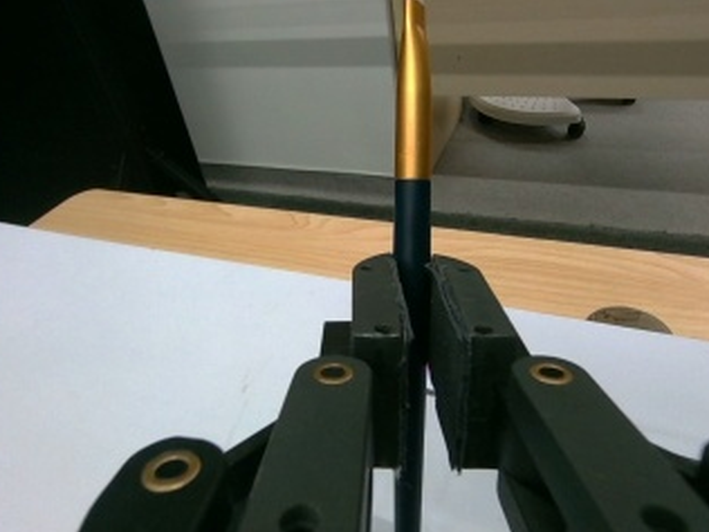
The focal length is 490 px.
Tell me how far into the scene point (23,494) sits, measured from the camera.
The depth is 0.24 m.

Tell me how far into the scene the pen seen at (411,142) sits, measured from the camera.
The depth is 0.09 m.

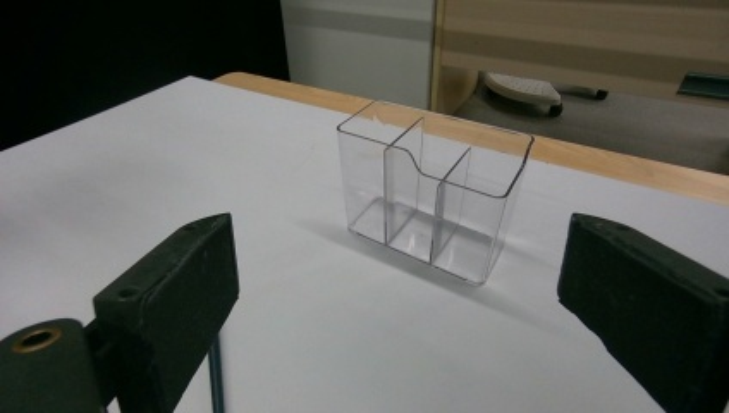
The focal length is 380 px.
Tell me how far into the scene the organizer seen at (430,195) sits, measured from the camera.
The depth is 0.26 m.

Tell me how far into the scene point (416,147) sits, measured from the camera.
The depth is 0.29 m.

